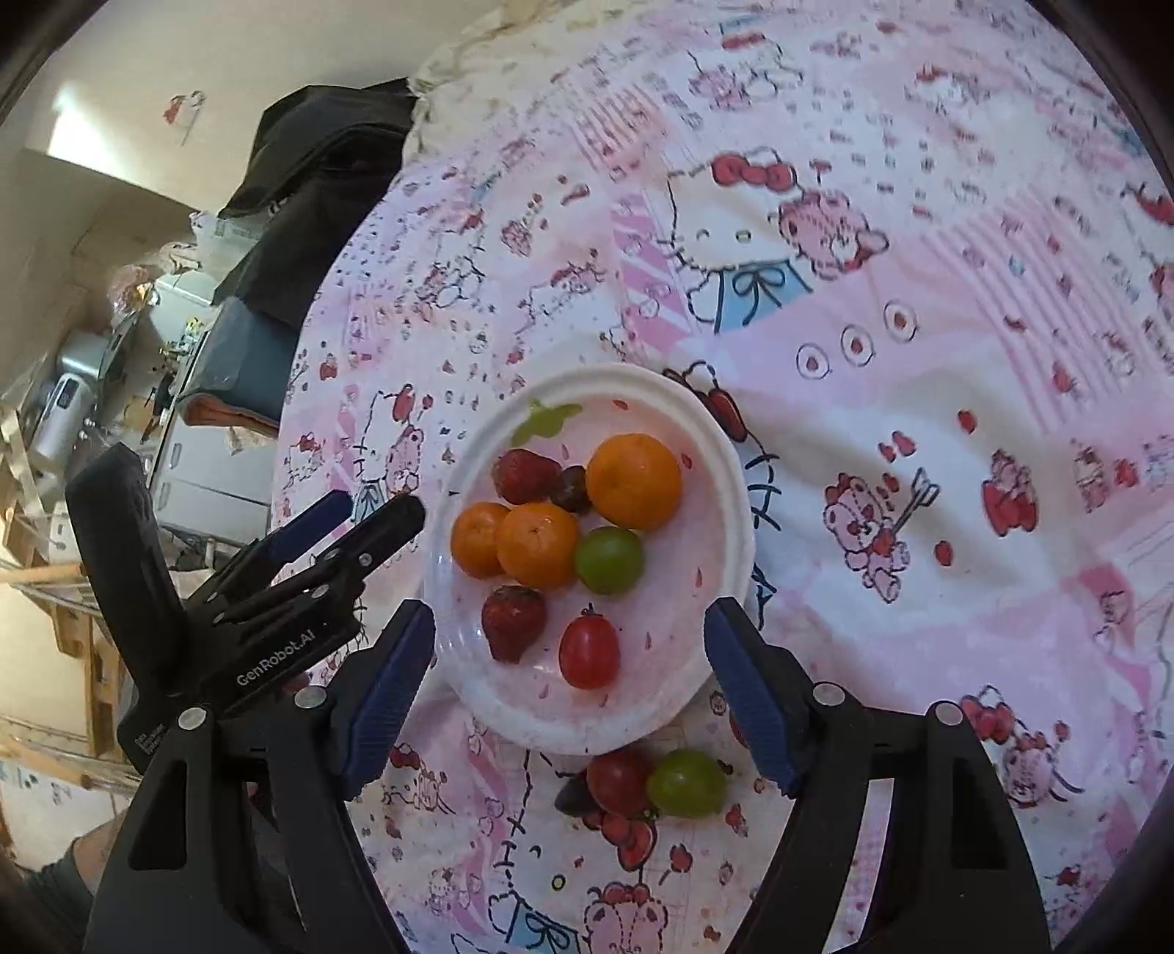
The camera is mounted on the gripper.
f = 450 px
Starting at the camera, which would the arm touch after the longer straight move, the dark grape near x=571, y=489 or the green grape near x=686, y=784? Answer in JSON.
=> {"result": "the dark grape"}
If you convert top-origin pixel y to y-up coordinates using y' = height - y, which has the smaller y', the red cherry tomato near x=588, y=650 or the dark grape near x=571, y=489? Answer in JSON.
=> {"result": "the red cherry tomato"}
